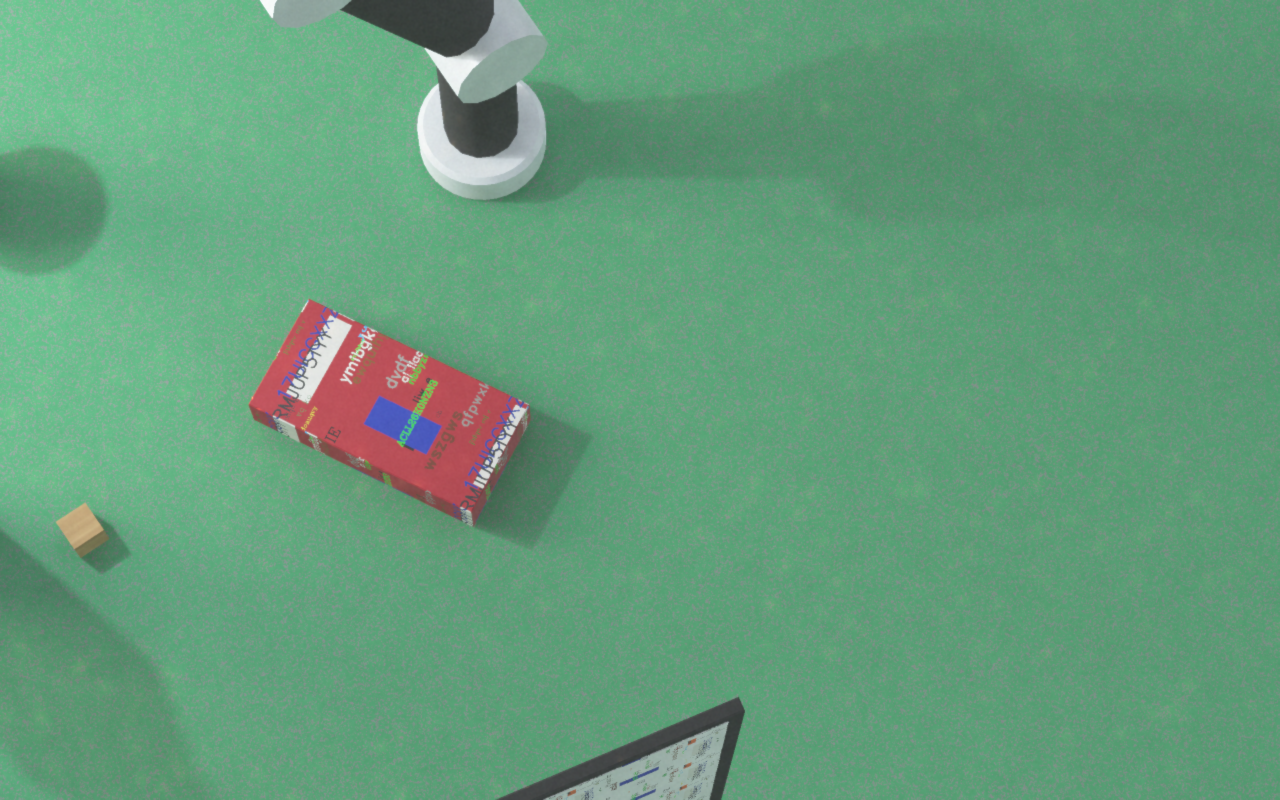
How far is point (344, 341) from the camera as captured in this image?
1.872 meters

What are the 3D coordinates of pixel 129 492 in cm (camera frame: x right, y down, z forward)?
(-34.8, 6.3, 187.3)

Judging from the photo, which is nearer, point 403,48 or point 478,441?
point 478,441

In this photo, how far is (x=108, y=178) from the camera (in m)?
1.944

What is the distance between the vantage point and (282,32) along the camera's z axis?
6.500 ft

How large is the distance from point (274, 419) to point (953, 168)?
512mm

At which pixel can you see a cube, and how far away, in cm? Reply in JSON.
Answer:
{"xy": [82, 530], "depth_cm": 184.0}

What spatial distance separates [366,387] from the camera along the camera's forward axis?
73.30 inches

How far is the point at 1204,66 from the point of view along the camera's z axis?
1.986 metres

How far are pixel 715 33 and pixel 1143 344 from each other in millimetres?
379

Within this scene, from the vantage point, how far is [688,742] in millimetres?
1393

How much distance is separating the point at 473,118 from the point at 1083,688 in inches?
22.06

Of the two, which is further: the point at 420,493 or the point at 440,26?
the point at 420,493

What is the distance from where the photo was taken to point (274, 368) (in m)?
1.865

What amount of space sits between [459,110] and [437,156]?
0.253 ft

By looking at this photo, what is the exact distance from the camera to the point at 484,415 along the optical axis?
1857 millimetres

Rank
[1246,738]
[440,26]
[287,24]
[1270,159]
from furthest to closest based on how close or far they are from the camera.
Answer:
[1270,159]
[1246,738]
[440,26]
[287,24]

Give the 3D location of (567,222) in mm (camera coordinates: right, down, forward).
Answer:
(-51, -125, 1940)
